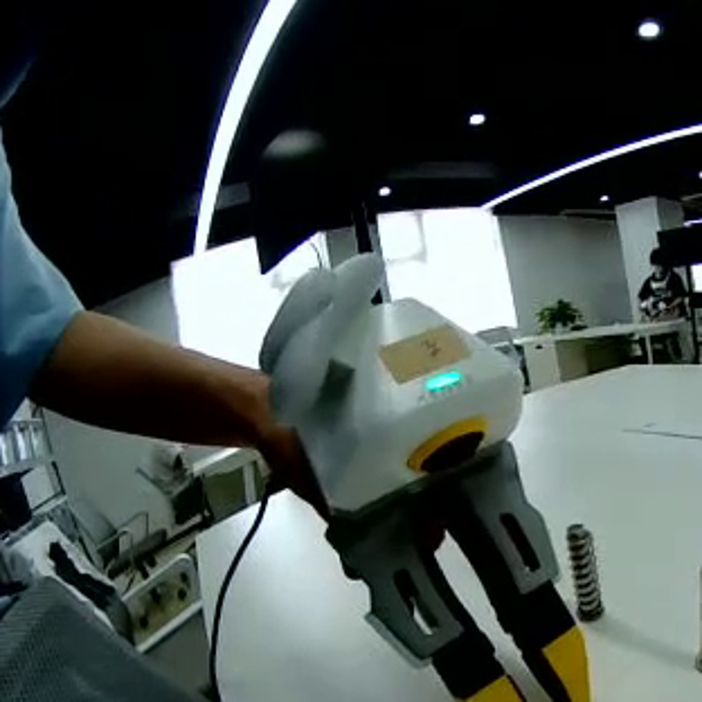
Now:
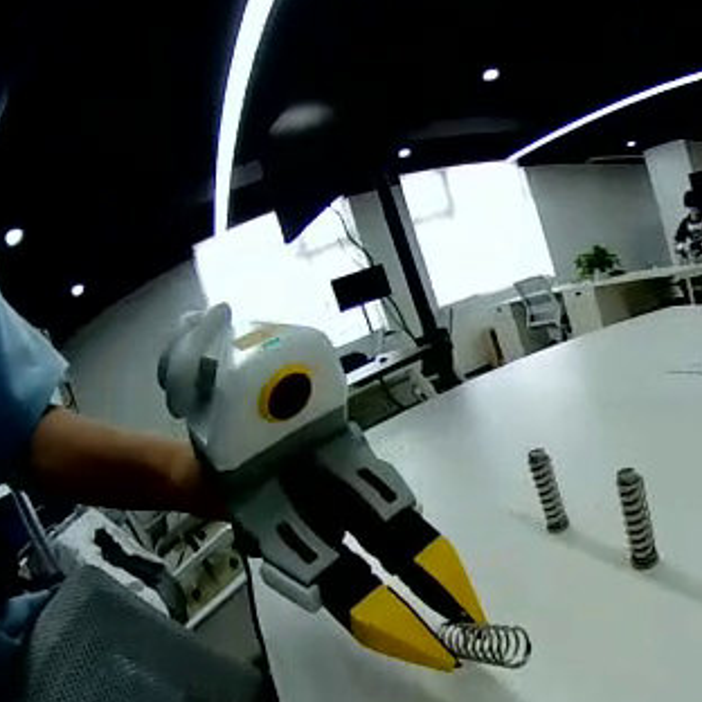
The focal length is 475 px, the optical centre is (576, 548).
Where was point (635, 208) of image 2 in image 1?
[602, 263]
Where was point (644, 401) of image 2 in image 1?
[597, 458]
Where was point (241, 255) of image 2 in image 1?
[217, 279]
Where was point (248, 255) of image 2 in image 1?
[223, 280]
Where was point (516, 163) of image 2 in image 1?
[490, 211]
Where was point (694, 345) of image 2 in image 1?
[649, 404]
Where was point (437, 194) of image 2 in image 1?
[411, 237]
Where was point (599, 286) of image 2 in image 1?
[560, 341]
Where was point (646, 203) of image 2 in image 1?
[613, 259]
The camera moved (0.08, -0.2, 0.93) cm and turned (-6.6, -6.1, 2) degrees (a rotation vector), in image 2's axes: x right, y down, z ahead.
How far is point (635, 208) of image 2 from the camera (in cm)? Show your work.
In image 1: (602, 263)
Lens distortion: too large to triangulate
Depth: about 512.0 cm
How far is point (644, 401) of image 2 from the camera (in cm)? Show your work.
In image 1: (597, 458)
Lens distortion: small
With the camera's turn undone = (597, 458) rotated by (6.6, 6.1, -2) degrees = (645, 397)
Parallax in y = 397 - 401 = -4 px, too small to triangulate
Depth: about 52.3 cm
